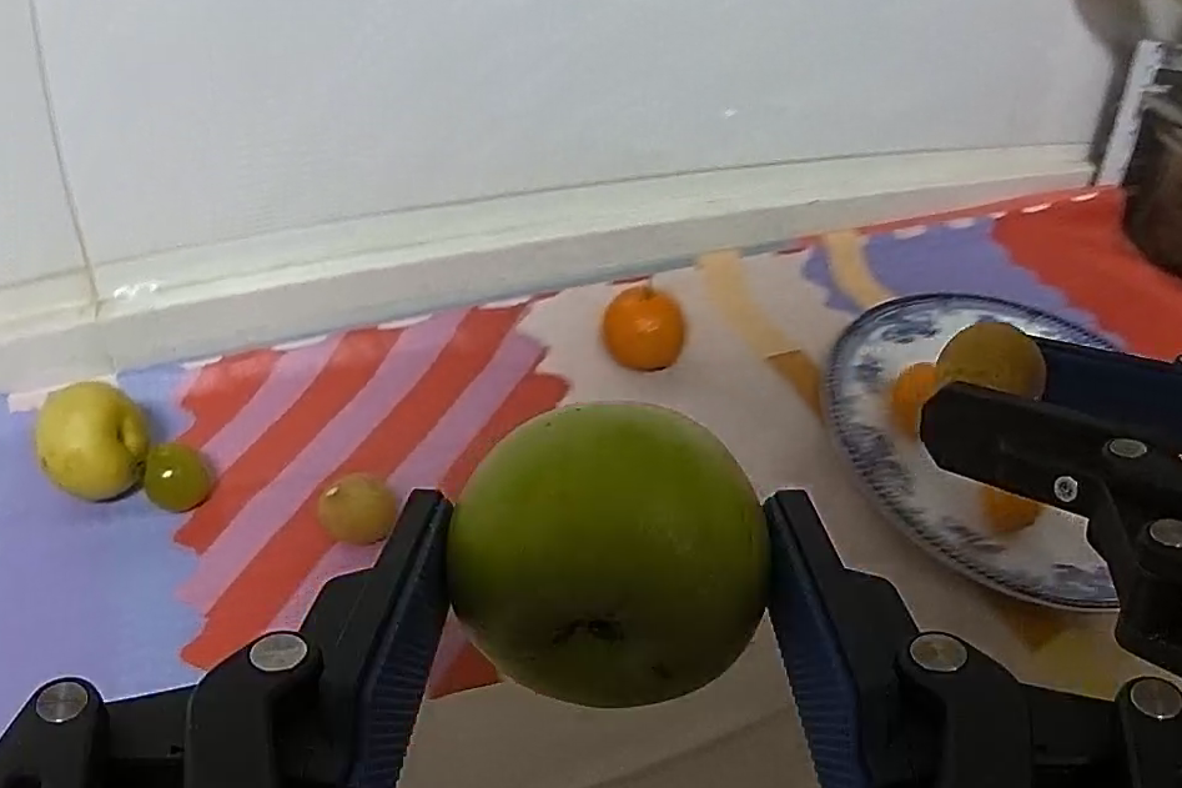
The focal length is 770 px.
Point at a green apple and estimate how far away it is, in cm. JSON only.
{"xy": [612, 536], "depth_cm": 9.3}
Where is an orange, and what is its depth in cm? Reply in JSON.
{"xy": [639, 322], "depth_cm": 34.9}
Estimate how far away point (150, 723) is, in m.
0.065
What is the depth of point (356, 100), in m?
0.314
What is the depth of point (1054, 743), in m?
0.061
